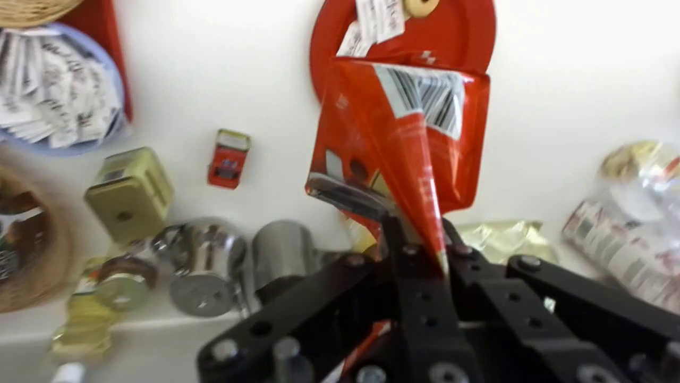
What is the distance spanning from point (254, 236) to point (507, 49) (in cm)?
48.1

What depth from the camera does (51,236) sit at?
0.551 meters

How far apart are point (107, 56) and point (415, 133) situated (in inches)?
16.55

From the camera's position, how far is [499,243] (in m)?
0.690

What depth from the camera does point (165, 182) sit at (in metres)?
0.562

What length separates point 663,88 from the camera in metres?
0.619

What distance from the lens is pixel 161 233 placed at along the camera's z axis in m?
0.575

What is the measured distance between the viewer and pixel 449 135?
15.3 cm

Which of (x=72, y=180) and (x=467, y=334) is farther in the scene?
(x=72, y=180)

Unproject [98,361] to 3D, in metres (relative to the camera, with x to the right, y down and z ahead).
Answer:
(-0.363, 0.250, 0.581)

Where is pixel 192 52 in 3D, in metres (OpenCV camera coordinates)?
(-0.187, -0.175, 0.485)

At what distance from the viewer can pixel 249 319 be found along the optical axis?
3.70 inches

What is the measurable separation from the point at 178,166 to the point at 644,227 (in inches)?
30.79

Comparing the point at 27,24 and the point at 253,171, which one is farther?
the point at 253,171

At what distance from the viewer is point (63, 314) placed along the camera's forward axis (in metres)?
0.635

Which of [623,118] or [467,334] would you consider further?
[623,118]

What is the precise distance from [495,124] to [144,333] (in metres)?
0.663

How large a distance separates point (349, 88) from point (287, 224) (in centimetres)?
50.2

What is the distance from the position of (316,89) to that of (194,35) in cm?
16.2

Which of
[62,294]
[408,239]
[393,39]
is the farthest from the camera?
[62,294]

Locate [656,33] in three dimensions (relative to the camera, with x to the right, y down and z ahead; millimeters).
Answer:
(458, -233, 569)

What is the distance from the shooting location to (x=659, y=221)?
0.674 m

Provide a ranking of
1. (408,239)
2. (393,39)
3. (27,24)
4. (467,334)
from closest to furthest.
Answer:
(467,334) < (408,239) < (27,24) < (393,39)
